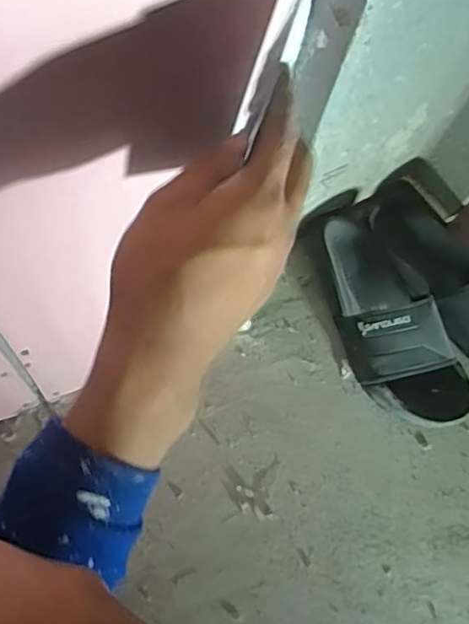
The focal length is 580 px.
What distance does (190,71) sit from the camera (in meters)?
0.309

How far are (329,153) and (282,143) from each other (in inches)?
14.04

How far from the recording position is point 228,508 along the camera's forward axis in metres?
0.633

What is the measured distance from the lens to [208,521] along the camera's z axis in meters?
0.627

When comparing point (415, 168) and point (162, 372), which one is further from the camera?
point (415, 168)

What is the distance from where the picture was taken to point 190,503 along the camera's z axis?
631 millimetres

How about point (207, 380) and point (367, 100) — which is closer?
point (367, 100)

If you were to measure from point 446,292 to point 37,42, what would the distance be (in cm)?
59.4

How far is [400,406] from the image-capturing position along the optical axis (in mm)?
671

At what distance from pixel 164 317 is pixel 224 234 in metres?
0.042

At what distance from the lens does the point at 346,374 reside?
704 mm

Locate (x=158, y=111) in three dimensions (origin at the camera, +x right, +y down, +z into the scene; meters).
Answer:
(-0.043, -0.112, 0.316)

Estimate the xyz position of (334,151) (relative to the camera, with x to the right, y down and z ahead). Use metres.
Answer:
(0.101, -0.165, 0.597)

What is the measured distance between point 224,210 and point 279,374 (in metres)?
0.466

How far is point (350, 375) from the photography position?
0.703 metres

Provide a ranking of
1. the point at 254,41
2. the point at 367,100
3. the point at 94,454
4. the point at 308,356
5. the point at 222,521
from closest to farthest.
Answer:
the point at 94,454, the point at 254,41, the point at 367,100, the point at 222,521, the point at 308,356

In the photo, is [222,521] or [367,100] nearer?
[367,100]

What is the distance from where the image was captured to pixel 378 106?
0.562 meters

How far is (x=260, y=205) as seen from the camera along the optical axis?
0.246m

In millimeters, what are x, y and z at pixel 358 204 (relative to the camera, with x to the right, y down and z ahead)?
(162, -144, 783)

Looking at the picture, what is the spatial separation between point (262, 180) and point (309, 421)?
0.468 meters

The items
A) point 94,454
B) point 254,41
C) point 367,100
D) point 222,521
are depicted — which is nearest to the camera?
point 94,454

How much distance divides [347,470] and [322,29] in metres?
0.483
